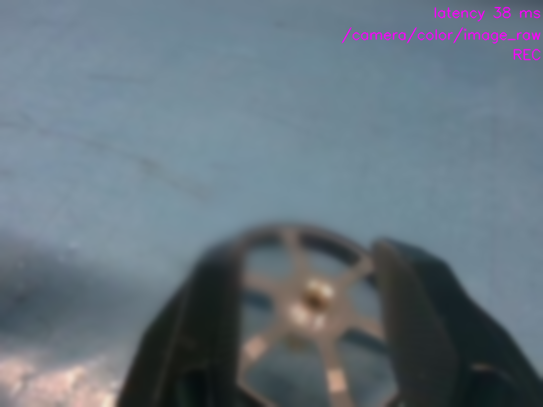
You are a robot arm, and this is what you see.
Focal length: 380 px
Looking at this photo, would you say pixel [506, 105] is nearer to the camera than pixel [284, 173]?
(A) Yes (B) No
B
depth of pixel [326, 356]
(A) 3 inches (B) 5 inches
B
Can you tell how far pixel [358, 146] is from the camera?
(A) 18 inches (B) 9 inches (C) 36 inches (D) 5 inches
B
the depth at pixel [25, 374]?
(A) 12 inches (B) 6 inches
B
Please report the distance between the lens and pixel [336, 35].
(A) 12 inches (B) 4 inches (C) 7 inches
A
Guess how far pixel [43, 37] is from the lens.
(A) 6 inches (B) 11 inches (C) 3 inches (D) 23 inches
B
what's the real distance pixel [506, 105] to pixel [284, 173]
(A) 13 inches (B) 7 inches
B
